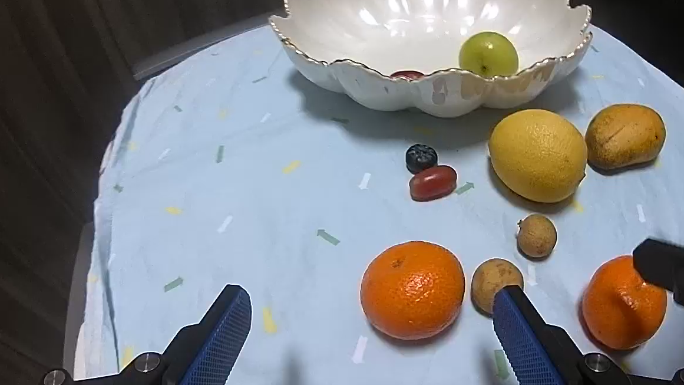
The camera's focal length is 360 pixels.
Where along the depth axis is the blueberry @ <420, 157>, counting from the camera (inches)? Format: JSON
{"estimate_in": 9.1}

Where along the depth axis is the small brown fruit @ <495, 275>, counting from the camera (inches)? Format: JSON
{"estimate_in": 6.2}

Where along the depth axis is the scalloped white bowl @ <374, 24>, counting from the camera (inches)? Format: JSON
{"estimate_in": 14.6}

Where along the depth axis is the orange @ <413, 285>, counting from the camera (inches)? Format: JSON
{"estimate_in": 5.6}

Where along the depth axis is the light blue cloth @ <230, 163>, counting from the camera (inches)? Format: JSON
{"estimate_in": 10.2}

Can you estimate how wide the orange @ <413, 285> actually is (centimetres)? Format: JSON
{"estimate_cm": 4.4}

